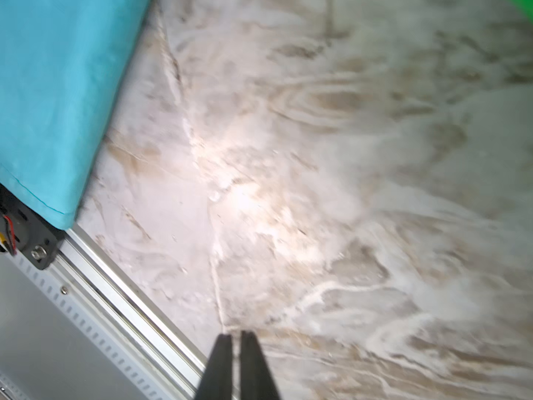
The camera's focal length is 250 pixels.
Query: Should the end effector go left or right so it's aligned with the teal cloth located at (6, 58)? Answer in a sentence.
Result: To reach the teal cloth located at (6, 58), the hand has to go left.
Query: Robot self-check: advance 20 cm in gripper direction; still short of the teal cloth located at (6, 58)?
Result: no
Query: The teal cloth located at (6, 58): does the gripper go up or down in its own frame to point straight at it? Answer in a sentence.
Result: For pointing at the teal cloth located at (6, 58), the required vertical shift in gripper coordinates is up.
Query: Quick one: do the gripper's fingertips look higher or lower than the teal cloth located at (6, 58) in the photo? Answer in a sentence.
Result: In the photo, the gripper's fingertips appear lower than the teal cloth located at (6, 58).
